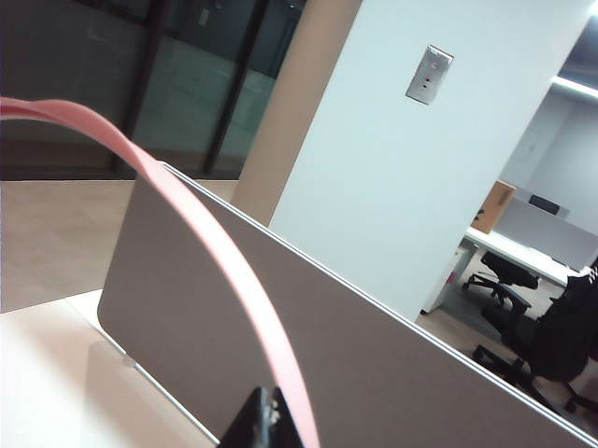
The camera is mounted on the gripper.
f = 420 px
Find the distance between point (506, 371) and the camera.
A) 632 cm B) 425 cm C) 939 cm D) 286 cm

D)

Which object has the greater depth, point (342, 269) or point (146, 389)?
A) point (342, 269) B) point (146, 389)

A)

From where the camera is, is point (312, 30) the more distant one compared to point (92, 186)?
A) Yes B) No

B)

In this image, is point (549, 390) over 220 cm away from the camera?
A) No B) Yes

B)

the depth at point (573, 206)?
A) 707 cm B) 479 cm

B)

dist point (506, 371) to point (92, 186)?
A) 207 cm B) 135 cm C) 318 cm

C)

